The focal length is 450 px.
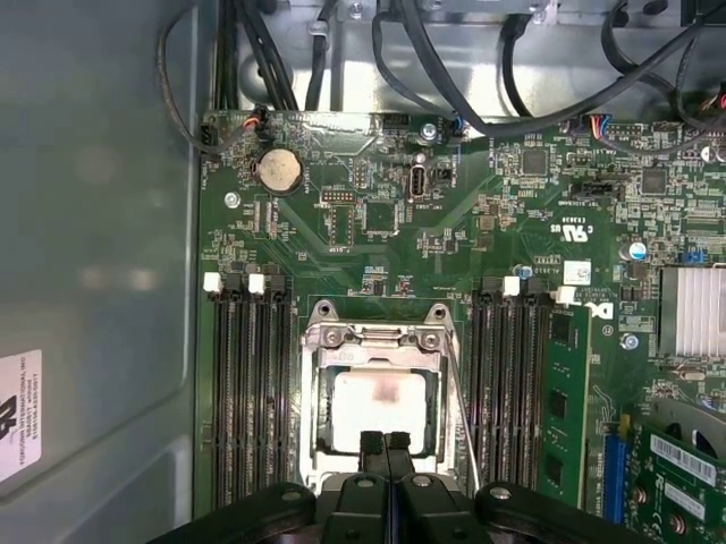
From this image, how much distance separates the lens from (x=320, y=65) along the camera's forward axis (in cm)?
23.2

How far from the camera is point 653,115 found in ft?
0.746

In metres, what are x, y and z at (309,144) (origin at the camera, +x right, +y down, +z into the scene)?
(-0.025, -0.064, 0.219)

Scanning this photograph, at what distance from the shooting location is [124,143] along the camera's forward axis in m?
0.156

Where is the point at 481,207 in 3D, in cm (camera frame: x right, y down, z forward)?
(5.9, -3.3, 21.7)

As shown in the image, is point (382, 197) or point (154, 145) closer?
point (154, 145)

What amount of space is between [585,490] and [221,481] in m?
0.178

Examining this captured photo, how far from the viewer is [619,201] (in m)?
0.214

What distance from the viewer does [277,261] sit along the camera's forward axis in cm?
21.9

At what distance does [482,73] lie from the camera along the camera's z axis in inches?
9.03

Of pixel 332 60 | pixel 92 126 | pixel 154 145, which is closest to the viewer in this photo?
pixel 92 126

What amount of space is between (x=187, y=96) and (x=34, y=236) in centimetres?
11.8

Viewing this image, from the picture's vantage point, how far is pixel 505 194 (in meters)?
0.217

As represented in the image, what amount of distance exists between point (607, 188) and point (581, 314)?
0.063 m

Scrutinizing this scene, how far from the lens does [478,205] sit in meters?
0.217

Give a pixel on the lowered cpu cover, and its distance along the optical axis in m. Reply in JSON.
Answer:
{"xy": [374, 336], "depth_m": 0.213}

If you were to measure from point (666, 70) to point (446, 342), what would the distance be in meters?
0.167

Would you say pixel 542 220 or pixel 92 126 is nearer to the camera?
pixel 92 126
